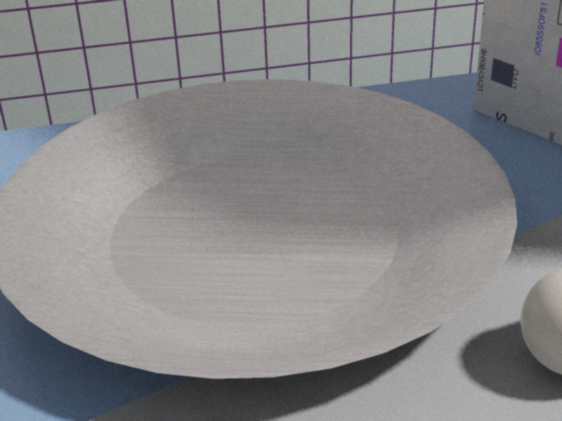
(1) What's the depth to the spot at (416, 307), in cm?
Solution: The spot at (416, 307) sits about 29.6 cm away.
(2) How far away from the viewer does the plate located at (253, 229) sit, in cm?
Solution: It's about 35.7 cm away.
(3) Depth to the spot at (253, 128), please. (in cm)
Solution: It's about 41.2 cm away.
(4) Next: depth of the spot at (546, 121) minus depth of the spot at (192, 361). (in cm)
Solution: About 14.0 cm further away.
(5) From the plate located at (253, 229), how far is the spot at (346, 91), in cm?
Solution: Approximately 9.5 cm.
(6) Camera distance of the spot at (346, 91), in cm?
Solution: 41.6 cm, roughly.
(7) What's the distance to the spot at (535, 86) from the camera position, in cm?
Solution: Roughly 41.1 cm.
